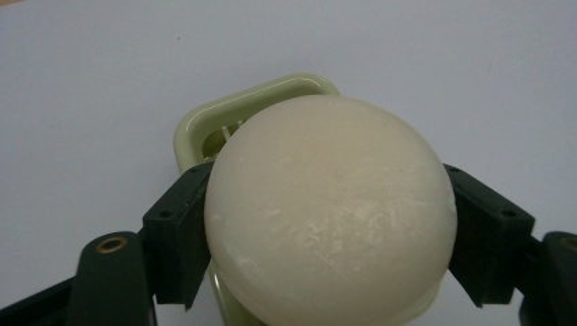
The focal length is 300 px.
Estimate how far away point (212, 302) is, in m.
0.138
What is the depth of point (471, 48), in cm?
19.9
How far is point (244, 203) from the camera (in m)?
0.070
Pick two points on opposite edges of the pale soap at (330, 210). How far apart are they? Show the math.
Real span ≈ 6.2 cm
Endpoints: (206, 210), (455, 210)
Span in the image = 455 - 206 = 249 px
